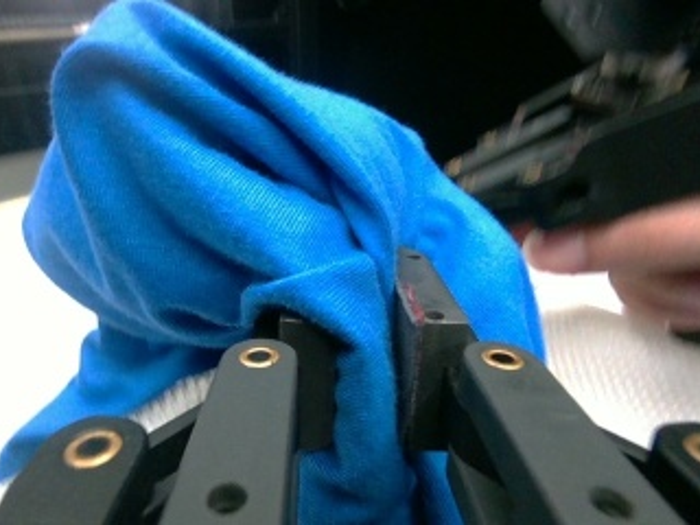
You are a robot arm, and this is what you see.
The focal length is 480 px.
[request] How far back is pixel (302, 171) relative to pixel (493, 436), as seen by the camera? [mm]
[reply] by 26 mm
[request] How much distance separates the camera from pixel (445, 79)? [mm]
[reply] Around 1175 mm.
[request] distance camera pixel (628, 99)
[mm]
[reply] Pixel (628, 99) sits about 156 mm away.
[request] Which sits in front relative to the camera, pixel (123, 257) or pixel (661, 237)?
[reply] Pixel (123, 257), I think.
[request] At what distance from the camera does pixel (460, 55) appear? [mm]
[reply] It's roughly 1130 mm from the lens.
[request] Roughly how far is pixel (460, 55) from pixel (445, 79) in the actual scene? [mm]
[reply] About 65 mm, straight-line.
